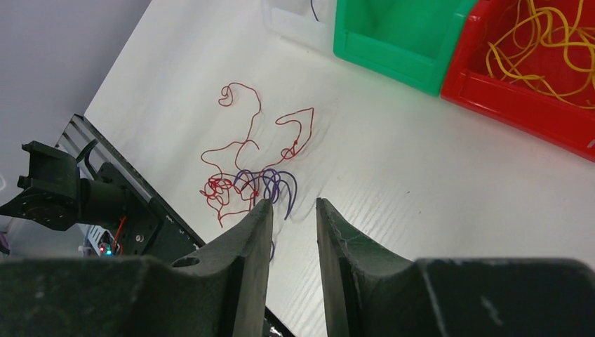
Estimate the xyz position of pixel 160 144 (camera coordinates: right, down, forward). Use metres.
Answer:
(-0.210, -0.039, 0.468)

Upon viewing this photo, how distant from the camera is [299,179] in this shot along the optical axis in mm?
333

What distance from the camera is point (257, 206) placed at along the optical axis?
0.129 metres

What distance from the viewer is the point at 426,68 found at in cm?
25.5

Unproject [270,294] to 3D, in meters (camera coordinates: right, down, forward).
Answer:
(-0.026, 0.129, 0.313)

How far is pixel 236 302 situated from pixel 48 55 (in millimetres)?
724

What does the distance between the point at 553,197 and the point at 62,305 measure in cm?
29.2

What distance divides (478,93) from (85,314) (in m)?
0.271

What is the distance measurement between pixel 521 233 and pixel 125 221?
1.542ft

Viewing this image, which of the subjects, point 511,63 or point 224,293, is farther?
point 511,63

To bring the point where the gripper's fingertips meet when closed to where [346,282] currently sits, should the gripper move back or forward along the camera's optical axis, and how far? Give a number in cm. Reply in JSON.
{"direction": "back", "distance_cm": 9.0}

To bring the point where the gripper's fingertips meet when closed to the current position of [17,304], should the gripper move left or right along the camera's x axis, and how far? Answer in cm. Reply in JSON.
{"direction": "left", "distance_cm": 2.7}

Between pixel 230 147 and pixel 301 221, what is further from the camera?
pixel 230 147

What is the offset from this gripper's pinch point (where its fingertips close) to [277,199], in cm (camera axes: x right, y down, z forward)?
(-1.9, 1.7, 18.8)

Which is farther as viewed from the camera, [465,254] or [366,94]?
[366,94]

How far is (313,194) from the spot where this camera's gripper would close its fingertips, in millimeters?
172

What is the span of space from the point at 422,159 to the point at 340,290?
23.9 cm

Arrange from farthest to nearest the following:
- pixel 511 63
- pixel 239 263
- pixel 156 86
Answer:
pixel 156 86, pixel 511 63, pixel 239 263

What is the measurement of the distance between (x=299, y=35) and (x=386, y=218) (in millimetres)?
233

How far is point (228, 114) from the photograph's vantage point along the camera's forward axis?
414 millimetres

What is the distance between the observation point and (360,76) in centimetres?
33.3

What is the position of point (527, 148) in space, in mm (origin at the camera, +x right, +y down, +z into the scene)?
(186, -17, 241)

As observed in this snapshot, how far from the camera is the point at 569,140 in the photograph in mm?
204

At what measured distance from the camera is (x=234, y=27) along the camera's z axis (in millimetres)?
459

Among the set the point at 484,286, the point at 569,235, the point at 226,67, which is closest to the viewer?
the point at 484,286

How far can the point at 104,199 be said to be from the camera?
416mm

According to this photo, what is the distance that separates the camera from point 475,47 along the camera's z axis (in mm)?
226
